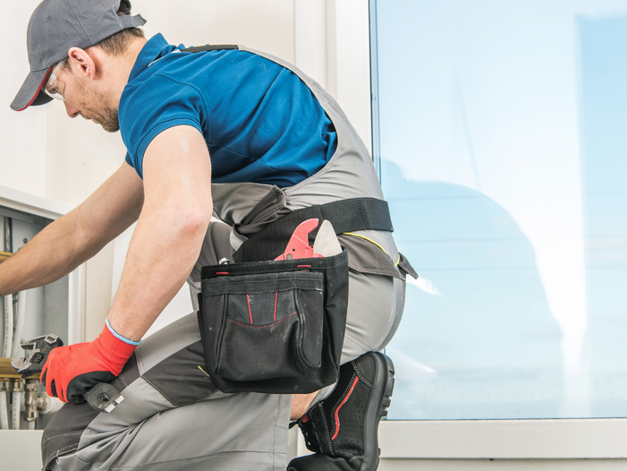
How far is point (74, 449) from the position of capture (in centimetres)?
95

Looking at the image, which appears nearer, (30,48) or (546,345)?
(30,48)

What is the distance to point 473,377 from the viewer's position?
164cm

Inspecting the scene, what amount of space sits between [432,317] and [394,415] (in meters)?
0.27

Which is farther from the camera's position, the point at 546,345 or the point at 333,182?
the point at 546,345

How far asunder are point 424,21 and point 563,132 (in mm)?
463

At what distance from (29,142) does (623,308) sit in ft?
5.35

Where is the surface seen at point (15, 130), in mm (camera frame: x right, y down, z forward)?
(-842, -298, 1762)

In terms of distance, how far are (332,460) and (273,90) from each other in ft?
2.12

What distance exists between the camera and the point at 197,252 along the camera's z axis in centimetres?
91

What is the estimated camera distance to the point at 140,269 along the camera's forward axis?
0.89 m

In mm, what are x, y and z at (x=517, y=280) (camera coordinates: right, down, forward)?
(500, 111, 1634)

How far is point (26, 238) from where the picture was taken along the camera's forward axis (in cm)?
158

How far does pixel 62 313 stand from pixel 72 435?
720mm

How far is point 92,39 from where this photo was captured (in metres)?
1.11

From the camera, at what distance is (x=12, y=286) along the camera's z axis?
133cm

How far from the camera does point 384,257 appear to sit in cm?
108

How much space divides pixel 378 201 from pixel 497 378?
2.36 feet

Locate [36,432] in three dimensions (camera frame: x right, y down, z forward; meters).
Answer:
(-0.64, 0.46, 1.44)

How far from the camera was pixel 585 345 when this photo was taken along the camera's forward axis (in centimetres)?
158

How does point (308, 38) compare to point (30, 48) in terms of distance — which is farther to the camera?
point (308, 38)
